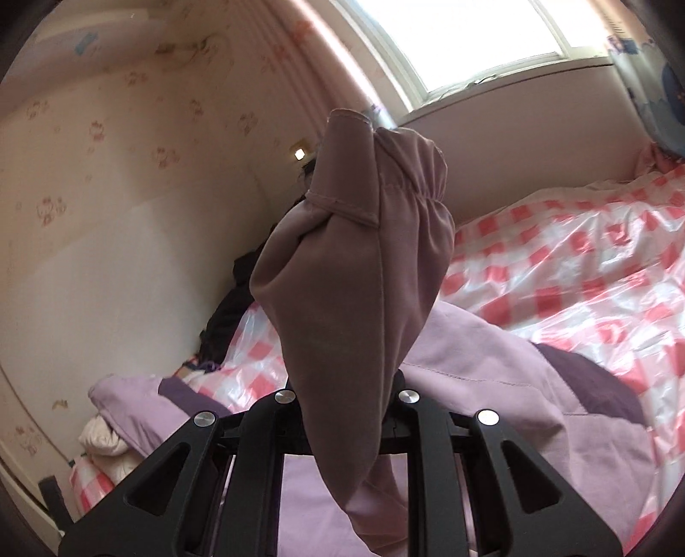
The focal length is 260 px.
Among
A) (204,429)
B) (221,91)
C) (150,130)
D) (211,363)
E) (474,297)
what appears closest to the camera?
(204,429)

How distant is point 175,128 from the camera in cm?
84.4

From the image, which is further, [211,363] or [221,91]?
[221,91]

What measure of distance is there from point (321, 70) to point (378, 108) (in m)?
0.224

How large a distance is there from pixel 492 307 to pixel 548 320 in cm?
11.6

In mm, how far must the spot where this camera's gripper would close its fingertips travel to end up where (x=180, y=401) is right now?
447

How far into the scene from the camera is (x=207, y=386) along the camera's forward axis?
1.687ft

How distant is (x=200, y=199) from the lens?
2.999 ft

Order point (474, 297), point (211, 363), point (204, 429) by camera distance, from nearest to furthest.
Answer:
point (204, 429) < point (474, 297) < point (211, 363)

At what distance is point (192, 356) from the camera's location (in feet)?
2.530

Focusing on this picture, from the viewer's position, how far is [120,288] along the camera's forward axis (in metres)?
0.624

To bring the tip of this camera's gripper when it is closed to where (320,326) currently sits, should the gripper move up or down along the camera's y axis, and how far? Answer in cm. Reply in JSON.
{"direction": "up", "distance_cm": 2.5}

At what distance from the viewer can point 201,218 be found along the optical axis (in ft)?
2.957

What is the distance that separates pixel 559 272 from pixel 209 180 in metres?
1.190

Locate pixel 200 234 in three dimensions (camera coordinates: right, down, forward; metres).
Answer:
(-0.522, -0.164, 0.890)

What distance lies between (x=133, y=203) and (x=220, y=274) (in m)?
0.437

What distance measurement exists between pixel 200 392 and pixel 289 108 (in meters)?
1.016

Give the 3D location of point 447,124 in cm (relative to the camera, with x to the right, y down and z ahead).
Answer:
(33.1, -46.7, 65.9)

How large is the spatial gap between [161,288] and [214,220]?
348 mm

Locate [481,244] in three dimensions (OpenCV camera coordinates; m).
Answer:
(0.376, -0.087, 0.620)

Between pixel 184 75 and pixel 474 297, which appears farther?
pixel 184 75

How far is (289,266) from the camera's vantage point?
67mm

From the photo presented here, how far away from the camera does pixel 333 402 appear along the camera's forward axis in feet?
0.208

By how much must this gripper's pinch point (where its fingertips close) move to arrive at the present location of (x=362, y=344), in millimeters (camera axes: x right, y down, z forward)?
(5, -20, -66)

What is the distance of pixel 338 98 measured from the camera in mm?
656

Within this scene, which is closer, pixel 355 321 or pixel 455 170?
pixel 355 321

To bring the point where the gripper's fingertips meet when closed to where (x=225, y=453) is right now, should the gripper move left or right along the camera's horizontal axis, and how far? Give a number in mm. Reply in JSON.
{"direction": "left", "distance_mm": 36}
